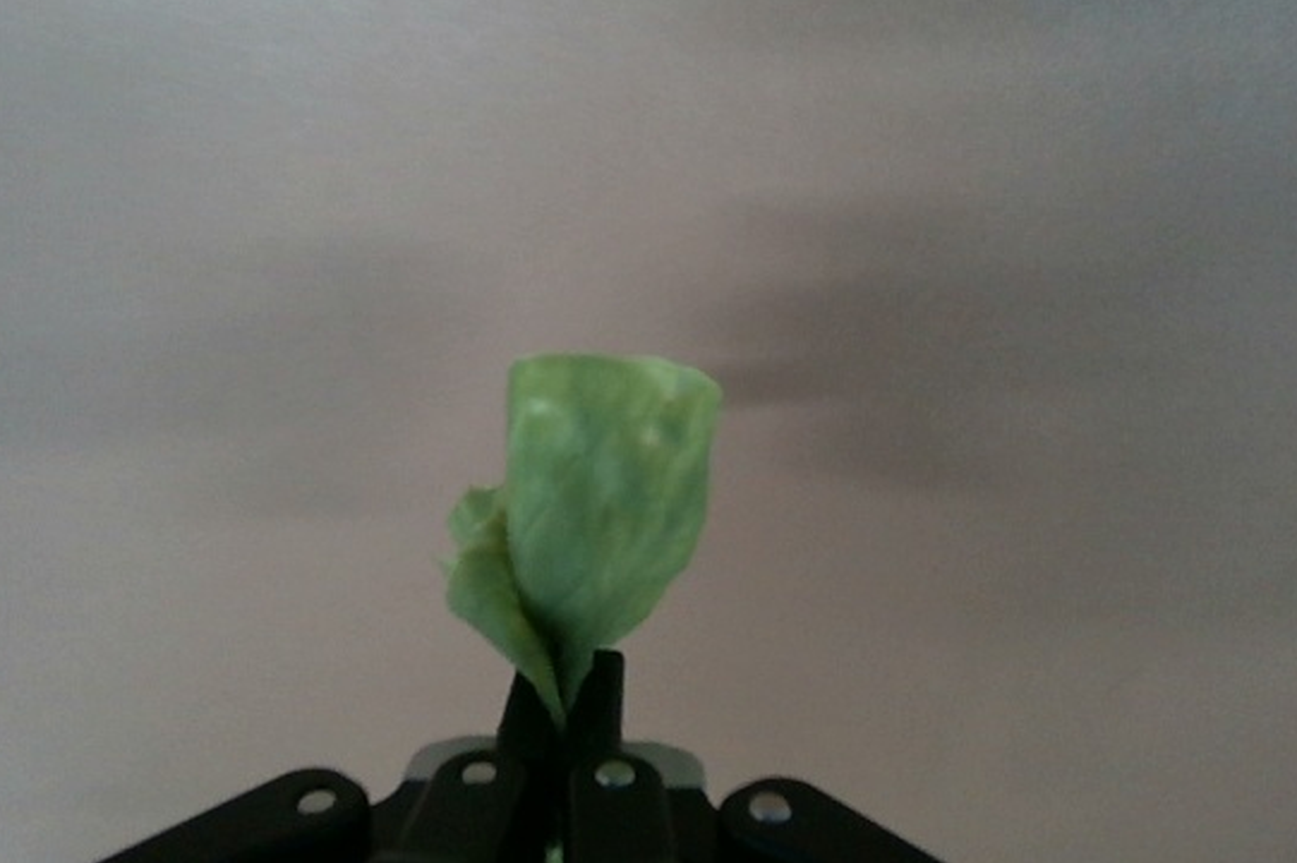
- the wrinkled green lettuce leaf at (576,547)_width: 0.033 meters
- the wrinkled green lettuce leaf at (576,547) tip-to-tip length: 0.050 meters
